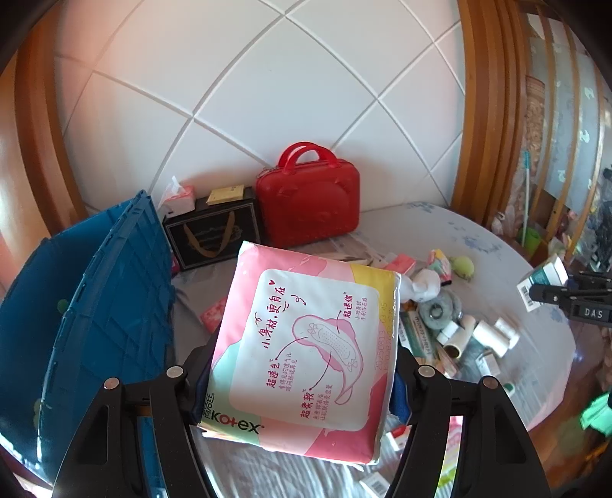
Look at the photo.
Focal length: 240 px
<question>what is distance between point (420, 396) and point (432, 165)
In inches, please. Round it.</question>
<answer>43</answer>
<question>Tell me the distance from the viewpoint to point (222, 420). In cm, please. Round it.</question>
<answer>7</answer>
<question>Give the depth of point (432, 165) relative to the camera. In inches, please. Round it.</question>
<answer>35</answer>
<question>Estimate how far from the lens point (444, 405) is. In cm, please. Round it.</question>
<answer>5</answer>
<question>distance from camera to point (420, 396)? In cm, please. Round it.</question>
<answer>6</answer>
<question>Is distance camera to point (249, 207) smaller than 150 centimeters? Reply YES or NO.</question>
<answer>YES</answer>
